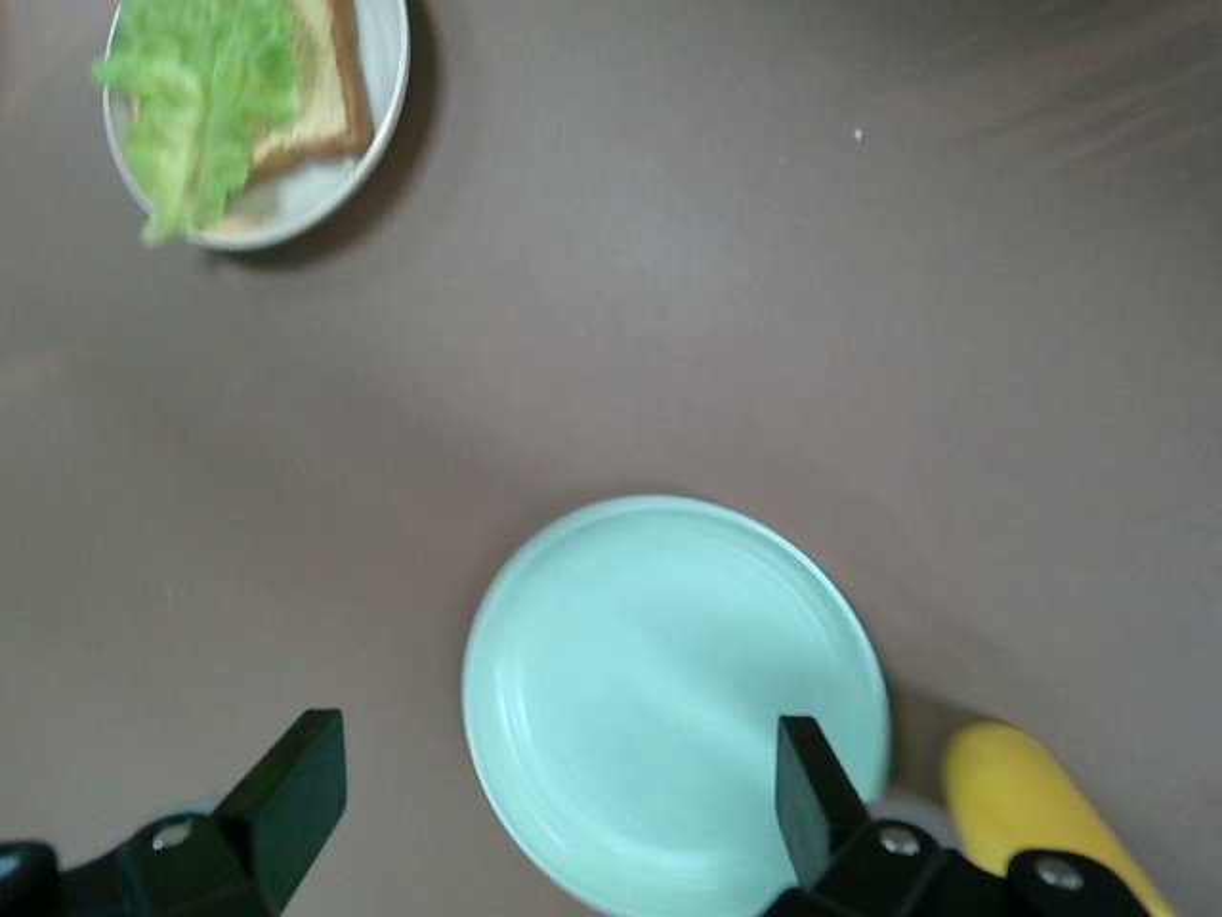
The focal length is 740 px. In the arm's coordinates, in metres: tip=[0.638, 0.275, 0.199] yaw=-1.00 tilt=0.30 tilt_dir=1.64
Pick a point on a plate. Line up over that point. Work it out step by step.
Plate: at (642, 644)
Going straight down, the gripper lands at: (698, 596)
Error right in the picture ~ -0.028 m
Error up in the picture ~ -0.025 m
Picture right, in the arm's axes = (cos(yaw), sin(yaw)) = (cos(-1.00), sin(-1.00)) = (0.540, -0.841)
Picture up, in the arm's axes = (-sin(yaw), cos(yaw)) = (0.841, 0.540)
Move = error right * picture right + error up * picture up = -0.028 * (0.540, -0.841) + (-0.025) * (0.841, 0.540) = (-0.036, 0.010) m
New position = tip + move = (0.638, 0.275) + (-0.036, 0.010) = (0.602, 0.285) m
Length of the move = sqrt((-0.036)**2 + 0.010**2) = 0.037 m
Already lined up (within 0.02 m)? 0.037 >= 0.02, so no
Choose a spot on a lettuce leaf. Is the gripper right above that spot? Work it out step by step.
Lettuce leaf: at (205, 75)
Going straight down, the gripper lands at: (698, 596)
Error right in the picture ~ -0.264 m
Error up in the picture ~ 0.280 m
Picture right, in the arm's axes = (cos(yaw), sin(yaw)) = (cos(-1.00), sin(-1.00)) = (0.540, -0.841)
Picture up, in the arm's axes = (-sin(yaw), cos(yaw)) = (0.841, 0.540)
Move = error right * picture right + error up * picture up = -0.264 * (0.540, -0.841) + 0.280 * (0.841, 0.540) = (0.093, 0.373) m
New position = tip + move = (0.638, 0.275) + (0.093, 0.373) = (0.731, 0.648) m
Length of the move = sqrt(0.093**2 + 0.373**2) = 0.384 m
Lined up (within 0.02 m)? 0.384 >= 0.02, so no
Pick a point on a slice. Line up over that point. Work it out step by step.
Slice: at (333, 125)
Going straight down, the gripper lands at: (698, 596)
Error right in the picture ~ -0.192 m
Error up in the picture ~ 0.248 m
Picture right, in the arm's axes = (cos(yaw), sin(yaw)) = (cos(-1.00), sin(-1.00)) = (0.540, -0.841)
Picture up, in the arm's axes = (-sin(yaw), cos(yaw)) = (0.841, 0.540)
Move = error right * picture right + error up * picture up = -0.192 * (0.540, -0.841) + 0.248 * (0.841, 0.540) = (0.105, 0.295) m
New position = tip + move = (0.638, 0.275) + (0.105, 0.295) = (0.743, 0.570) m
Length of the move = sqrt(0.105**2 + 0.295**2) = 0.313 m
Already lined up (within 0.02 m)? 0.313 >= 0.02, so no
